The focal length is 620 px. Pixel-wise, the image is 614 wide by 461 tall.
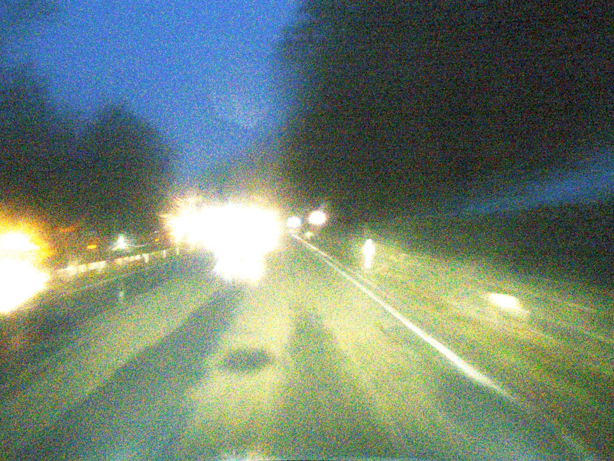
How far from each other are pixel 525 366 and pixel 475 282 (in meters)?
4.24

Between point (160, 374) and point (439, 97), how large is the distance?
1779cm

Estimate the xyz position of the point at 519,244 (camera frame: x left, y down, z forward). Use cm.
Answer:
(-312, 20, 913)

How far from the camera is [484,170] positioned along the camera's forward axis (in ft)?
63.7

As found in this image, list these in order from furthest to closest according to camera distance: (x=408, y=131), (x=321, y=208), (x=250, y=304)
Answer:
(x=321, y=208) → (x=408, y=131) → (x=250, y=304)

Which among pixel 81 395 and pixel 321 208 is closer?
pixel 81 395

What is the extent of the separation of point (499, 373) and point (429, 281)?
7.04m

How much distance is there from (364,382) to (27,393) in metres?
3.18

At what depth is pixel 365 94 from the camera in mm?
28939

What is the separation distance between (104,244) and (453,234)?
13209 mm

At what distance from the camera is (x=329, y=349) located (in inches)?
311

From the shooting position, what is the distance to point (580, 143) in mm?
13242

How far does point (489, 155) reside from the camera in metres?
17.9

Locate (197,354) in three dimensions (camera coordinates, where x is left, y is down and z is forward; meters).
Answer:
(1.31, 1.41, 7.37)

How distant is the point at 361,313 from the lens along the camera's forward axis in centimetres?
1117

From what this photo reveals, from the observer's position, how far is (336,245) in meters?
60.3

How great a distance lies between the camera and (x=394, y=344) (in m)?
8.29

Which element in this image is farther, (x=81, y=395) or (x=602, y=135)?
(x=602, y=135)

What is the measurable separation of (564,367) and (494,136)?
12318 millimetres

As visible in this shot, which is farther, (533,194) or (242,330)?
(533,194)

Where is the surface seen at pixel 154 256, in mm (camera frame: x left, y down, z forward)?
(7292, 1191, 29526)

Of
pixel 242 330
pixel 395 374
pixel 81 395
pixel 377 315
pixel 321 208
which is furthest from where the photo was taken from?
pixel 321 208

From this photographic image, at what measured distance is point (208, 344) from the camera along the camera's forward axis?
810 centimetres
